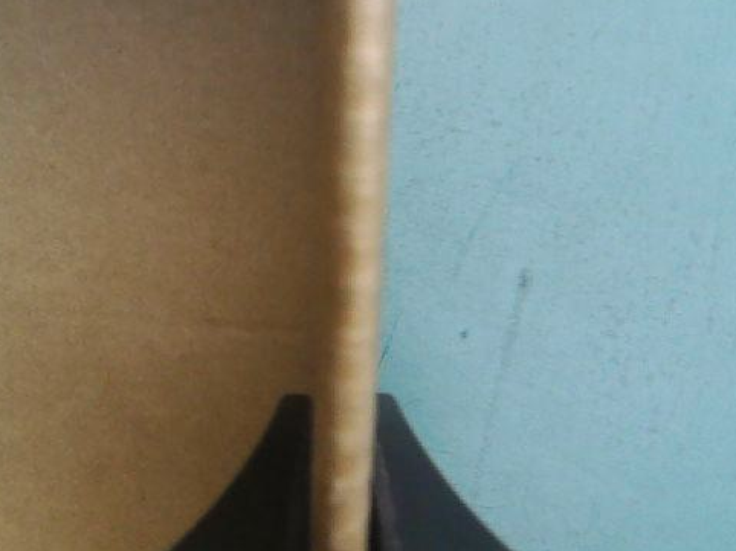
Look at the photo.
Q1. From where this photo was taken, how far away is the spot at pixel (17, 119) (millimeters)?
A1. 154

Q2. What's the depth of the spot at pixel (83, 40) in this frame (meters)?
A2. 0.151

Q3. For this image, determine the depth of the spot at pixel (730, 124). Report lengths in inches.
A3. 14.4

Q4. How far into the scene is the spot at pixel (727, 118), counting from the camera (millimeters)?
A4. 365

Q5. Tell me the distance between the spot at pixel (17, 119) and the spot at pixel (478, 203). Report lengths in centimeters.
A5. 23.9

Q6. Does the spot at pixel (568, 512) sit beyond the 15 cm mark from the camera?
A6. yes

